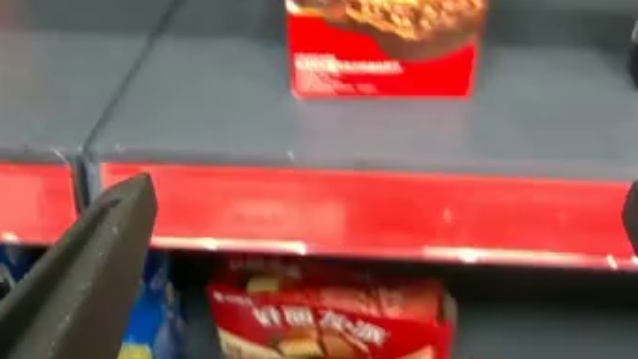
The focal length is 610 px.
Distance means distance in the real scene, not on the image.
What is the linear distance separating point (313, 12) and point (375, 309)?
14.26 inches

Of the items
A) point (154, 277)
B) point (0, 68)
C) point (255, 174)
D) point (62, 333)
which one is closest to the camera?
point (62, 333)

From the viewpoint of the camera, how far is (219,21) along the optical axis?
42.8cm

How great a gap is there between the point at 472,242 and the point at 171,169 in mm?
154

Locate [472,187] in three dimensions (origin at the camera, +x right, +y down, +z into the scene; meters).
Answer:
(0.074, 0.004, 0.293)

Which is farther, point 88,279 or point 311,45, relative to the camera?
point 311,45

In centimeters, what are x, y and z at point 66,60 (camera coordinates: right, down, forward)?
(-15.6, -7.3, 39.2)

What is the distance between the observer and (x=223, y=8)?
44.3 cm

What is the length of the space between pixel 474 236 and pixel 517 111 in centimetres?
8.0

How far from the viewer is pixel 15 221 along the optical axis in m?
0.328

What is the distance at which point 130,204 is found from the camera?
112mm

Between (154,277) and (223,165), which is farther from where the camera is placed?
(154,277)

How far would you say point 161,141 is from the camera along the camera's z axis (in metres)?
0.323

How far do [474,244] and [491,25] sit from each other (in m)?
0.180

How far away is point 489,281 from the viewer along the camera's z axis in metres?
0.744

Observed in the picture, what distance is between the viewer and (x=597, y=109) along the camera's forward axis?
33.0 cm

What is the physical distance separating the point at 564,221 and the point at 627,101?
0.309ft

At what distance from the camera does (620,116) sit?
1.063 feet

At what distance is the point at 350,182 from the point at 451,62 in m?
0.090

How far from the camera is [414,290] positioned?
0.612 metres

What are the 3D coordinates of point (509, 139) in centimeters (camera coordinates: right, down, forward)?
(9.8, -2.1, 31.2)

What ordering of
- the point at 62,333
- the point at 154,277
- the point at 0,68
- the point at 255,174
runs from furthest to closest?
the point at 154,277, the point at 0,68, the point at 255,174, the point at 62,333

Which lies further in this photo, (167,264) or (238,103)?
(167,264)
